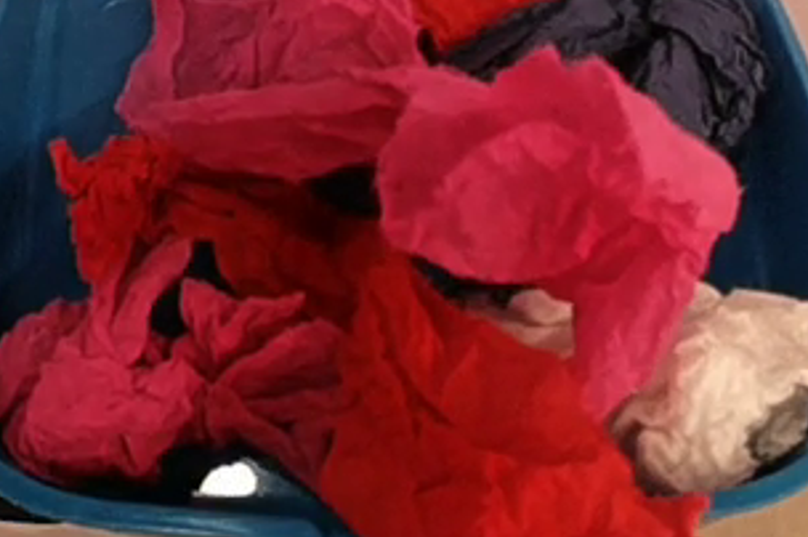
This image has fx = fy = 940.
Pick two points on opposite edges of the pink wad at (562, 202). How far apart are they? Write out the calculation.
True size ≈ 3.1 cm
Edge pixels: (418, 81), (684, 306)
Size in the image = √((684 − 418)² + (306 − 81)²) = 348 px
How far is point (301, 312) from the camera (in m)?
0.090
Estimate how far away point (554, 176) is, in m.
0.074
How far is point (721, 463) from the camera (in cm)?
8.9
